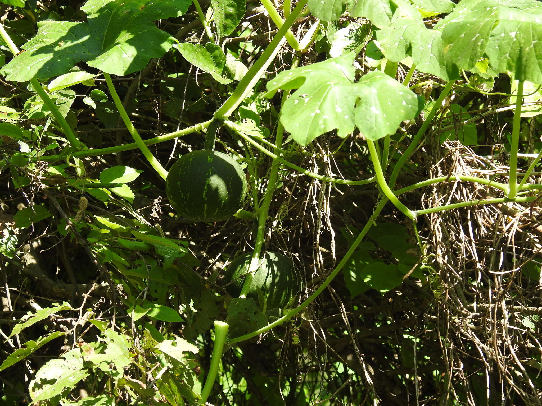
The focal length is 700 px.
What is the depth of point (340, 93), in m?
1.027
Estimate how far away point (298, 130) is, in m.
1.005
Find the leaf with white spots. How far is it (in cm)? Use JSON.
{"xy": [341, 101], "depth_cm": 101.9}
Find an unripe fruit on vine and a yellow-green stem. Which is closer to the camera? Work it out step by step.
Unripe fruit on vine: at (206, 186), depth ≈ 127.0 cm
Yellow-green stem: at (515, 142), depth ≈ 112.7 cm
Comparison: 112.7 < 127.0
Closer to the camera: yellow-green stem
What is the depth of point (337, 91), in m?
1.029
